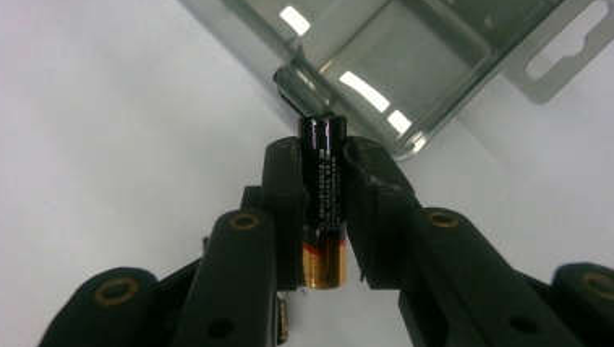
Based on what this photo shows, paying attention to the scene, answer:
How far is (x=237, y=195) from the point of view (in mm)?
151

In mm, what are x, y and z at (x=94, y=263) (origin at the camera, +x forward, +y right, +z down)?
(154, -95, 40)

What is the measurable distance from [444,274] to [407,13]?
0.405ft

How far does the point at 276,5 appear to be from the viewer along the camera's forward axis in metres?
0.151

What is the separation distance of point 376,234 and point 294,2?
0.115m

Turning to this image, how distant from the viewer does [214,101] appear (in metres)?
0.153

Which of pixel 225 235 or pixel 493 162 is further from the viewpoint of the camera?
pixel 493 162

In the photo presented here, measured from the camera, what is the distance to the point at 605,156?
0.143m

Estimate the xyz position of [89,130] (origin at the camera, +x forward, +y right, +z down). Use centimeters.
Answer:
(15.7, -9.9, -2.0)

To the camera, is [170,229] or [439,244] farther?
[170,229]

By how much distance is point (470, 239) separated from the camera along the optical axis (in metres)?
0.069

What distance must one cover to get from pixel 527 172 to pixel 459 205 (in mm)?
30

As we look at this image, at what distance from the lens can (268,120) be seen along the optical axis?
0.496 ft

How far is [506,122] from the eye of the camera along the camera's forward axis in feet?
0.478

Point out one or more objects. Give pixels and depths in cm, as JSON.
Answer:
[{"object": "box", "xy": [407, 70], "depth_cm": 14.8}]

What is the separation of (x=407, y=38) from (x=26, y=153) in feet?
0.587

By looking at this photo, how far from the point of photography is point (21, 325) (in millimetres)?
155

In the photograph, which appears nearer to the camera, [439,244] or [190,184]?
[439,244]
